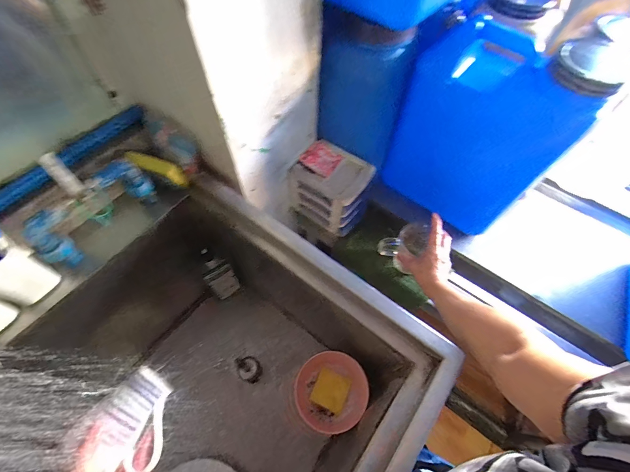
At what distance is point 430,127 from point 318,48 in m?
0.311

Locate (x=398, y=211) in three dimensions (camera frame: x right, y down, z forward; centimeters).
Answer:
(24.4, -7.2, 89.2)

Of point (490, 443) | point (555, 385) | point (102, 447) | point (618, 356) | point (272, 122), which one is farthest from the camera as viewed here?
point (490, 443)

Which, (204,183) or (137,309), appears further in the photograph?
(137,309)

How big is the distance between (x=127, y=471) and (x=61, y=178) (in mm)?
397

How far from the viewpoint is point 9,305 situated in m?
0.474

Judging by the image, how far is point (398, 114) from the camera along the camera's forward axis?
72.0cm

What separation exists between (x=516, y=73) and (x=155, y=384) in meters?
0.779

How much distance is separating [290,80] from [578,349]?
85.7 centimetres

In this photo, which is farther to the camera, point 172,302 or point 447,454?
point 447,454

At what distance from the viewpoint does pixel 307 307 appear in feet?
2.946

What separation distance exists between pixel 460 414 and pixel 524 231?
0.802 metres

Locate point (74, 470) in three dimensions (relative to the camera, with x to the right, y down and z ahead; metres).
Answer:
(-0.274, 0.268, 0.349)

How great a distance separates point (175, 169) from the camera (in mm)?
571

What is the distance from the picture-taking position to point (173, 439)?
695mm

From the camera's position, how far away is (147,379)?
44.0 cm

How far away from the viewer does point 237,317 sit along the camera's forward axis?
884 millimetres

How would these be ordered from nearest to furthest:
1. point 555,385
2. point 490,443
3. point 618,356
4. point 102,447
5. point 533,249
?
point 555,385, point 102,447, point 618,356, point 533,249, point 490,443

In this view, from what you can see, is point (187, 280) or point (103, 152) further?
point (187, 280)

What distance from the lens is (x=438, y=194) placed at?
32.20 inches

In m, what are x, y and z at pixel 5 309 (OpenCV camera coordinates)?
(-0.476, 0.114, 0.471)

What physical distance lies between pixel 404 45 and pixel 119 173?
22.33 inches

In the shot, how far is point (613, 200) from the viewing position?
1.056m
